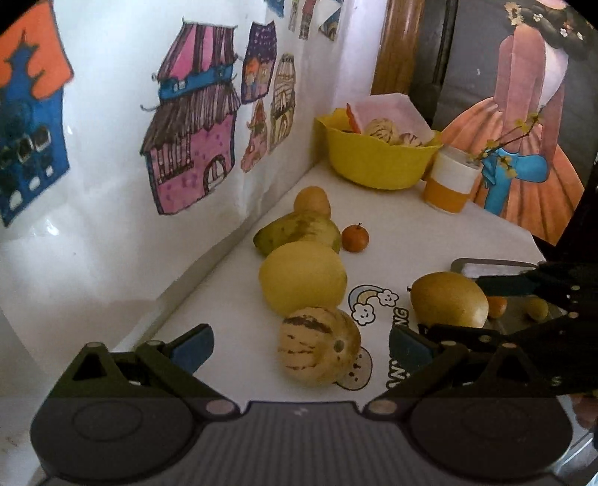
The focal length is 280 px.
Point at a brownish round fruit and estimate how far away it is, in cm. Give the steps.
Location: (312, 200)
Opposite edges: (295, 197), (329, 203)
Size in pixels = √((329 − 295)² + (203 − 197)²) = 35 px
True size ≈ 3.8 cm
Distance = focal length × true size / size in pixels = 280 × 3.8 / 35 = 30.4 cm
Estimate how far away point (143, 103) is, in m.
0.10
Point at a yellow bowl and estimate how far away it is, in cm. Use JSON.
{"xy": [378, 161], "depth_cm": 37.0}
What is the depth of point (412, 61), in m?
0.41
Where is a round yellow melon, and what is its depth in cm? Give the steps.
Location: (303, 277)
Opposite edges: (261, 287), (343, 265)
Size in pixels = √((343 − 261)² + (287 − 265)²) = 85 px
True size ≈ 5.9 cm
Distance = focal length × true size / size in pixels = 280 × 5.9 / 85 = 19.4 cm
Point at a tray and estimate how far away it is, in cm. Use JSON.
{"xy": [486, 267], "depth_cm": 28.7}
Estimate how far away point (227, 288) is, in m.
0.22
